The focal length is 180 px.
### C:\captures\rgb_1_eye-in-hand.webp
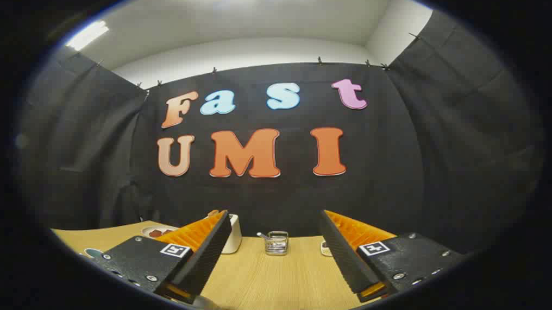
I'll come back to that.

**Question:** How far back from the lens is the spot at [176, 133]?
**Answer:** 0.94m

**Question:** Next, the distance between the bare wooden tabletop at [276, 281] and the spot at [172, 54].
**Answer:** 2.56m

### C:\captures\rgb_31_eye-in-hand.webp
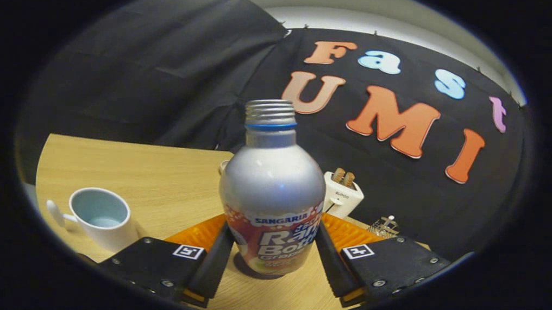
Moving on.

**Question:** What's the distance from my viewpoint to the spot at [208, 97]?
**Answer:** 0.80m

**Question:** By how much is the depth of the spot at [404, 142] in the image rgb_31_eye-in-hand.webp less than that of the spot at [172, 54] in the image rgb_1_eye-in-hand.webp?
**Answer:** 0.99m

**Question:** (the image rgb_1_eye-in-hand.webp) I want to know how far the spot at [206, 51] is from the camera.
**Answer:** 1.61m

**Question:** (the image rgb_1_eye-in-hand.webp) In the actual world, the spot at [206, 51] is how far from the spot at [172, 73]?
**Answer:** 0.49m

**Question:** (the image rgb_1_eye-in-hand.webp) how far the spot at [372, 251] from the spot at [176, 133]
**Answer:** 1.11m

